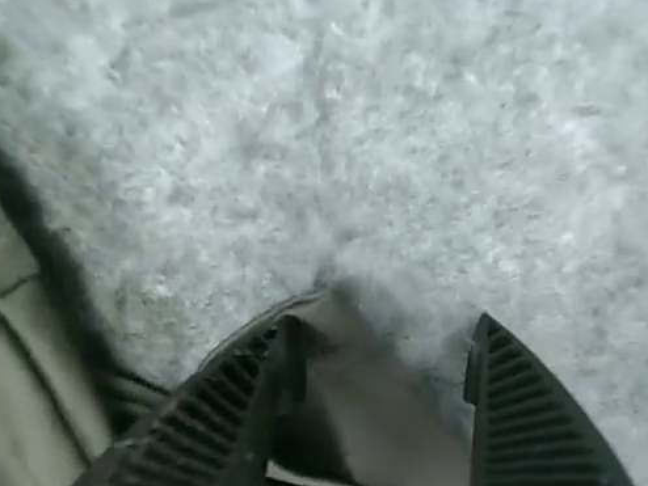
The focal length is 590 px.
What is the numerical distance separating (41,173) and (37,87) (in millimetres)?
18

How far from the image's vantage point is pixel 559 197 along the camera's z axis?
0.11 meters

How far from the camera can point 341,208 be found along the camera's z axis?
4.54 inches

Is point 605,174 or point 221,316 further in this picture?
point 221,316

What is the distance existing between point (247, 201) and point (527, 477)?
0.07m

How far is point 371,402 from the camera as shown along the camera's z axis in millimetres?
135

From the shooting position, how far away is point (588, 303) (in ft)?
0.39

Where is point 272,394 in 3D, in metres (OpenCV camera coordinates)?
(-0.010, 0.030, 0.115)

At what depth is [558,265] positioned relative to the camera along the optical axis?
11.5cm

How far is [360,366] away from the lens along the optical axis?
0.437 ft

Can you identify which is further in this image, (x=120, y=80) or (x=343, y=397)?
(x=343, y=397)

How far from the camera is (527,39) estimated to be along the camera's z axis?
0.323 ft

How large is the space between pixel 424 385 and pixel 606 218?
0.175 feet

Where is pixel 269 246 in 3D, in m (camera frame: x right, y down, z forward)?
(-0.011, 0.001, 0.122)

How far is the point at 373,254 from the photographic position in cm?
11.9

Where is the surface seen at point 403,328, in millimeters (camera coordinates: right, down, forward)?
(17, 18, 127)

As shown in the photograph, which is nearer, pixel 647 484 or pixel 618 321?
pixel 618 321

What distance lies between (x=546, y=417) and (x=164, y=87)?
0.09 metres

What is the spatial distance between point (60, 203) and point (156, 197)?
0.068 feet

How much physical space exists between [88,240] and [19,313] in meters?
0.02

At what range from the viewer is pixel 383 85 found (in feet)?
0.34
